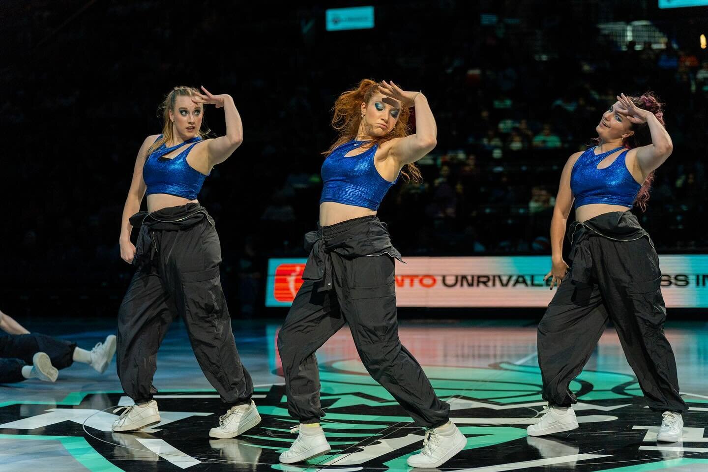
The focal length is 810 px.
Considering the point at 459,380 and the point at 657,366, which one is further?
the point at 459,380

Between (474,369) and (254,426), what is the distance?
104 inches

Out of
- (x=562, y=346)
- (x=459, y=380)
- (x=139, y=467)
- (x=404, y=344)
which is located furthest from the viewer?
(x=404, y=344)

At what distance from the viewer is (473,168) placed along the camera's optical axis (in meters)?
13.1

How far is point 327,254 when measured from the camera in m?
3.66

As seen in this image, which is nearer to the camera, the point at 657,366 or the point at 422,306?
the point at 657,366

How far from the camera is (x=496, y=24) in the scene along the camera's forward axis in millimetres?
15211

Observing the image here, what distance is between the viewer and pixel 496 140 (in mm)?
13633

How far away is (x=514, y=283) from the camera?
10.8 meters

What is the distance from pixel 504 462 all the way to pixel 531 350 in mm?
4314

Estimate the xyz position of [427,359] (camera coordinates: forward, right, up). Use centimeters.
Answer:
(714, 66, -109)

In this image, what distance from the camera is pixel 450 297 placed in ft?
36.0

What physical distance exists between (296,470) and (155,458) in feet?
2.27

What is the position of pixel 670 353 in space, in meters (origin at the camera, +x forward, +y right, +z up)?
(4.02, 1.58, -0.58)

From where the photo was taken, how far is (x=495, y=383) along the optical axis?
227 inches

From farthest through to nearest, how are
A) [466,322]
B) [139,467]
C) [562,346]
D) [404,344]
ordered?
[466,322] > [404,344] > [562,346] > [139,467]

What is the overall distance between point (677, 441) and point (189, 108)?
3.03 metres

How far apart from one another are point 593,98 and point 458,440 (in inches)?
444

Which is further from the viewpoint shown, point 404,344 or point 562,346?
point 404,344

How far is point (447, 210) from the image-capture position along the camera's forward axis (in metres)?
12.4

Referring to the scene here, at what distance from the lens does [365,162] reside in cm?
364

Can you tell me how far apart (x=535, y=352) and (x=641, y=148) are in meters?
3.87

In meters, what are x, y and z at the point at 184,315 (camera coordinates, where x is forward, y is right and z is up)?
(4.20, -0.88, -0.42)
